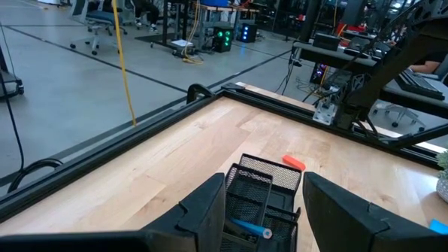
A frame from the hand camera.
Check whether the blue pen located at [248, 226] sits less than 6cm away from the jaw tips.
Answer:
No
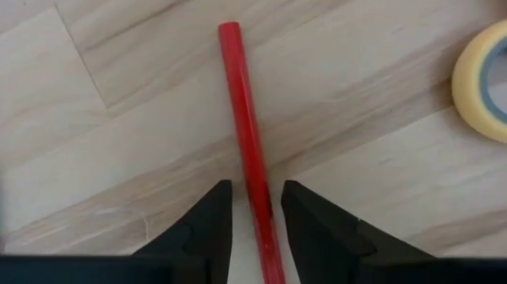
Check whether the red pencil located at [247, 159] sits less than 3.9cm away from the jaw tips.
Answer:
Yes
